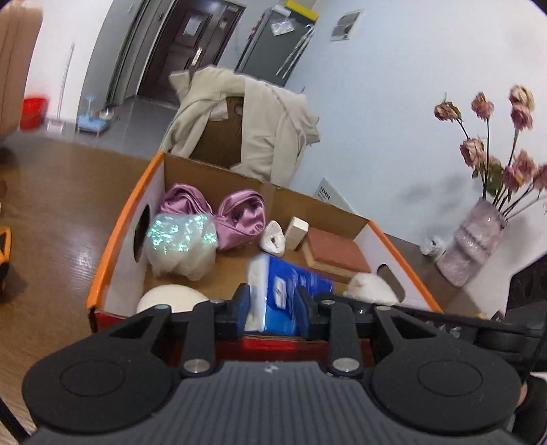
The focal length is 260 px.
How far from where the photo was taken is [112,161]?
1.074 ft

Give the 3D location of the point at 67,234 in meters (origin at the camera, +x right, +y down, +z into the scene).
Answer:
(-0.199, 0.006, 0.189)

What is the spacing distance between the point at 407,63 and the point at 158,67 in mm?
3866

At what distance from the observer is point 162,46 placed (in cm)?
305.8

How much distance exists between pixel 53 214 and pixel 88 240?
0.061 meters

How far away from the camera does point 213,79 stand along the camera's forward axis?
758mm

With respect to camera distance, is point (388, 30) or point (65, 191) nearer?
point (65, 191)

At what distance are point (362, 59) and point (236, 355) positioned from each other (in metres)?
1.736

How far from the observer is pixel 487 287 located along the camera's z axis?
519 mm

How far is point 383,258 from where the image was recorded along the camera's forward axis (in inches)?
13.24

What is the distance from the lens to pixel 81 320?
0.140 m

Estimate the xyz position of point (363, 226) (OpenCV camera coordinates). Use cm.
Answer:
(14.6, -0.3, 38.9)

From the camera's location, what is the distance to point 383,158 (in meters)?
1.035

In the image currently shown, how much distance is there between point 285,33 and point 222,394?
291.6 cm

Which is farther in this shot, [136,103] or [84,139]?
[136,103]

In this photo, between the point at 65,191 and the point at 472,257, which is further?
the point at 472,257

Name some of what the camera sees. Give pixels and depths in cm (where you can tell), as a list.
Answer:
- open cardboard box (120, 223): 14.4 cm
- shimmering white bag (181, 240): 19.2 cm
- beige coat (246, 130): 85.4 cm
- brown wooden table (51, 205)

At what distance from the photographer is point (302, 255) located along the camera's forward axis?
0.335 m
